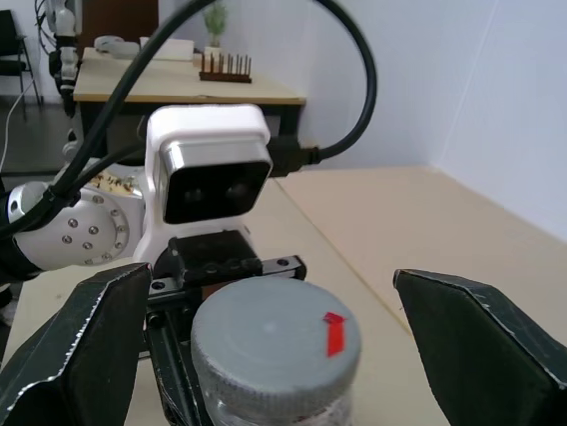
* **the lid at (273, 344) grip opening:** 4.2 cm
